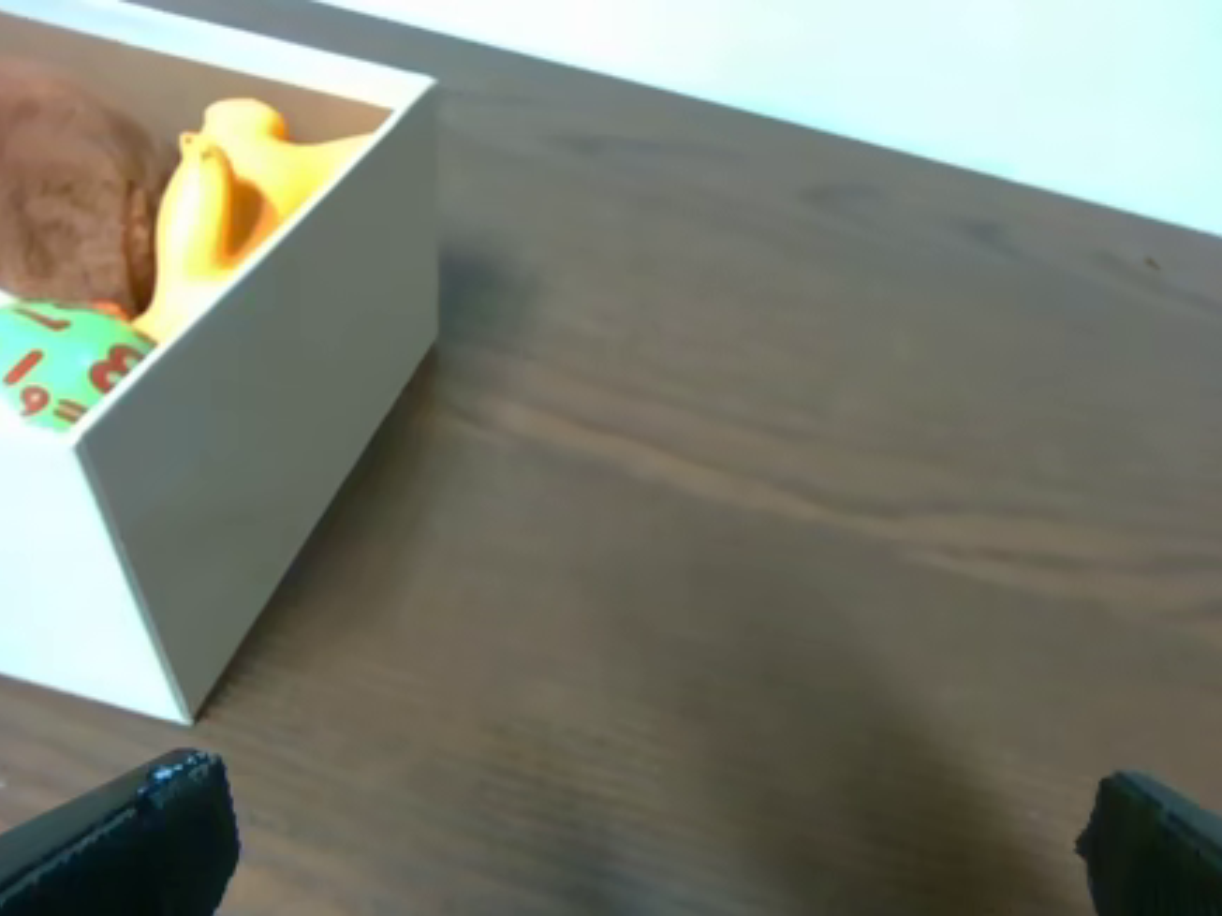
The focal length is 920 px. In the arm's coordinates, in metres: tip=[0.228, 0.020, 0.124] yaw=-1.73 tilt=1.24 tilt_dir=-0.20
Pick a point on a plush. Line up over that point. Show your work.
Plush: at (21, 172)
Going straight down, the gripper lands: below the picture
Gap right in the picture ≈ -0.184 m
Gap up in the picture ≈ 0.213 m
Picture right, in the arm's axes = (cos(yaw), sin(yaw)) = (cos(-1.73), sin(-1.73)) = (-0.159, -0.987)
Picture up, in the arm's axes = (-sin(yaw), cos(yaw)) = (0.987, -0.159)
Move = gap right * picture right + gap up * picture up = -0.184 * (-0.159, -0.987) + 0.213 * (0.987, -0.159) = (0.239, 0.148) m
Goal = tip + move = (0.228, 0.020) + (0.239, 0.148) = (0.467, 0.168) m
Length of the move = sqrt(0.239^2 + 0.148^2) = 0.281 m
Lined up to begin with (within 0.02 m)? 0.281 >= 0.02, so no
